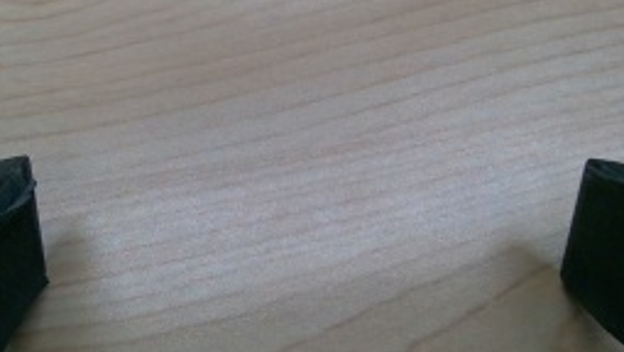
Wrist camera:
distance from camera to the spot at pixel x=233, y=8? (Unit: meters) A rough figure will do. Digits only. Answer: 0.12
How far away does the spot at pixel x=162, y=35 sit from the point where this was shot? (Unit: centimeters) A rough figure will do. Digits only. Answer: 12
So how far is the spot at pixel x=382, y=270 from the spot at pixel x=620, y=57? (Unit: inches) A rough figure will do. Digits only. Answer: 3
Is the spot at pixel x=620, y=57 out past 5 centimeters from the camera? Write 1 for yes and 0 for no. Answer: 1
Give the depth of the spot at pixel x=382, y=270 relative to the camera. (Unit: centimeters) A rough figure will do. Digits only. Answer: 10
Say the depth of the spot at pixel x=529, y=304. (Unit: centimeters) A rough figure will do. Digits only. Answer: 10
